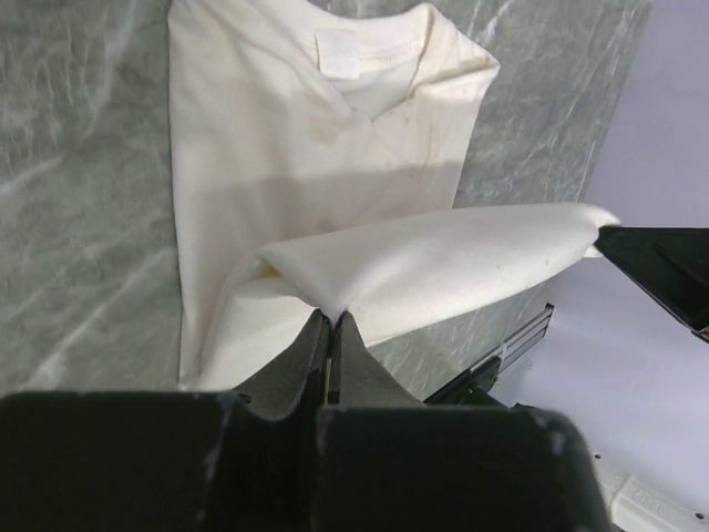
The Euclidean distance from the small square neck label seen at column 338, row 50 to point column 584, row 472 measures 0.271m.
The Euclidean distance from point column 608, row 362 to point column 184, row 381 measures 0.745m.
The Euclidean distance from point column 330, row 18 to point column 645, row 510 measures 0.864m.
The Euclidean distance from point column 315, row 90 to point column 237, row 212 measures 0.086m.
In camera coordinates, point column 608, row 362 has a depth of 0.761m.
Of the two, point column 645, row 510 and point column 237, row 212, the one nearest the camera is point column 237, row 212.
The distance between the lens and the small square neck label seen at column 338, row 50 is 0.258m.
The range from the camera to point column 330, row 18 is 0.245m.
